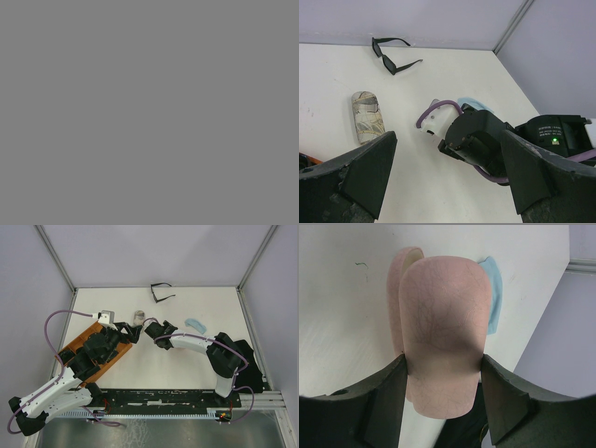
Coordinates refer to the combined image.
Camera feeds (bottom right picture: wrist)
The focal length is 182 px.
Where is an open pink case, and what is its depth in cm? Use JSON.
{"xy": [441, 327], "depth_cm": 11.4}
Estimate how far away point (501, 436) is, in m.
0.095
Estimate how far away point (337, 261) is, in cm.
14.0
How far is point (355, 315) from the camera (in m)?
0.164
